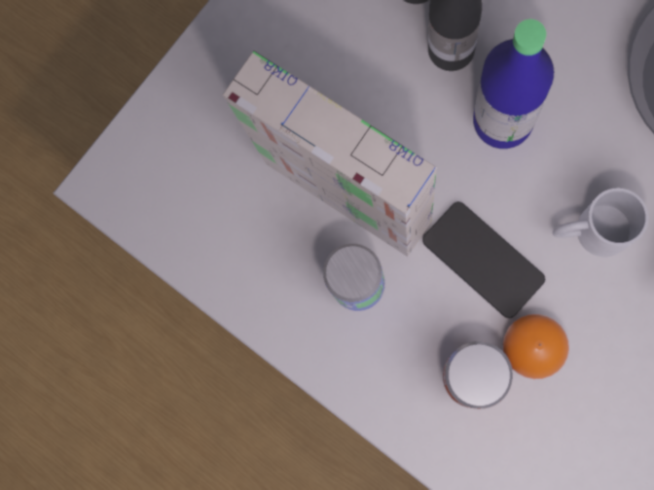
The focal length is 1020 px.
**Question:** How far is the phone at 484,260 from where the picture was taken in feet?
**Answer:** Approximately 4.1 ft.

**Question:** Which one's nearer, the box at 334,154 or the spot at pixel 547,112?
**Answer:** The box at 334,154.

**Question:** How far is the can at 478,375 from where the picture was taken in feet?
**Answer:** Approximately 3.7 ft.

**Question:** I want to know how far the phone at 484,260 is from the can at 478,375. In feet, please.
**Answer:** Approximately 0.6 ft.

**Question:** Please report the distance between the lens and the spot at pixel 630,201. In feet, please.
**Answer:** Approximately 3.9 ft.

